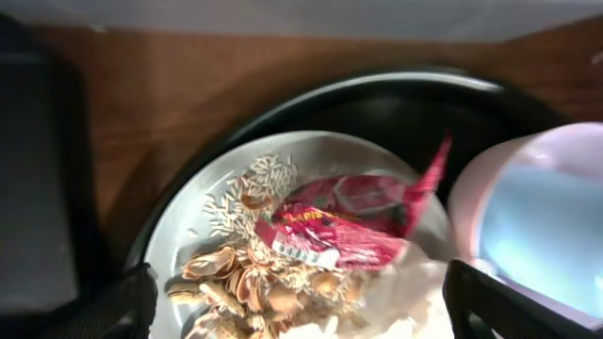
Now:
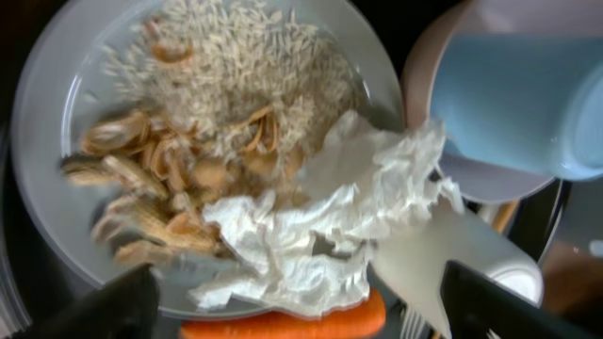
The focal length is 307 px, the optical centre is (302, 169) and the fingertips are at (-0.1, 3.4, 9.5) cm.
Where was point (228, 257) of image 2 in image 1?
out of view
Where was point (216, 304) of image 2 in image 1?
out of view
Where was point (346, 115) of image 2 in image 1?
[399, 245]
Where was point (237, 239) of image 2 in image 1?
out of view
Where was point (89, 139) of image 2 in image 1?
[189, 266]
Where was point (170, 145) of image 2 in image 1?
[250, 273]
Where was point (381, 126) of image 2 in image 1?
[432, 256]
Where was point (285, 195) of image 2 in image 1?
[345, 316]
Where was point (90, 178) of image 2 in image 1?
[185, 298]
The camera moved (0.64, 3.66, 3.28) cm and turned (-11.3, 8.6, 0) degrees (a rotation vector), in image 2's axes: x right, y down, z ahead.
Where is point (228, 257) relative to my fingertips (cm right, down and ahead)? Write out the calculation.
Same point in image 1: out of view, so can't triangulate
Estimated depth: about 18.4 cm
Right of the camera = (x - centre x) * depth / focal length = (228 - 302) * 18.4 / 307 = -4.4 cm
Down from the camera = (y - centre y) * depth / focal length = (257 - 169) * 18.4 / 307 = 5.3 cm
From the fingertips = (right, down, depth) - fingertips = (-4.4, 5.3, 18.4) - (-0.1, 3.4, 9.5) = (-4.3, 1.9, 8.9) cm
Between the fingers? no
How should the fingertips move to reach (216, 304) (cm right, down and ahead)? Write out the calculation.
Same point in image 1: out of view, so can't triangulate
Estimated depth: about 17.7 cm
Right of the camera = (x - centre x) * depth / focal length = (216 - 302) * 17.7 / 307 = -5.0 cm
Down from the camera = (y - centre y) * depth / focal length = (304 - 169) * 17.7 / 307 = 7.8 cm
From the fingertips = (right, down, depth) - fingertips = (-5.0, 7.8, 17.7) - (-0.1, 3.4, 9.5) = (-4.9, 4.4, 8.2) cm
Between the fingers? no
